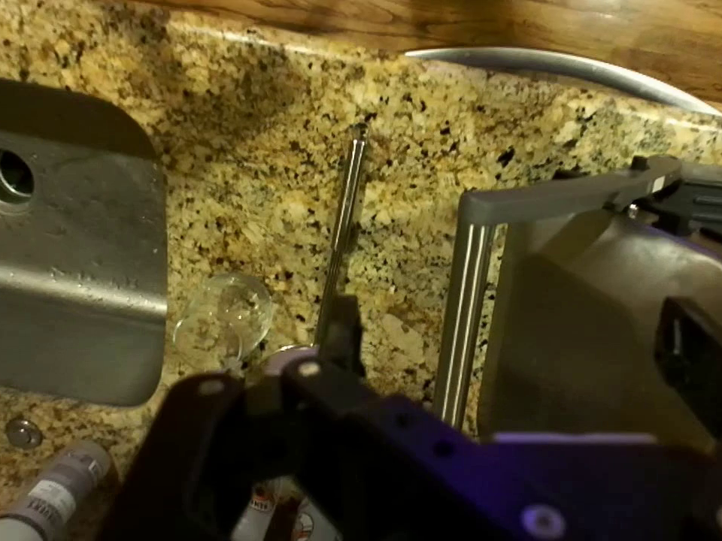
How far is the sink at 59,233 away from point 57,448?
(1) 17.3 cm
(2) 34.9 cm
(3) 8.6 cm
2
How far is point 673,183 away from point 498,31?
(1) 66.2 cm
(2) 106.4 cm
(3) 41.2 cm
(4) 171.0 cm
2
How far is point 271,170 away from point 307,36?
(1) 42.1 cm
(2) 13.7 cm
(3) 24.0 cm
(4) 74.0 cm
2
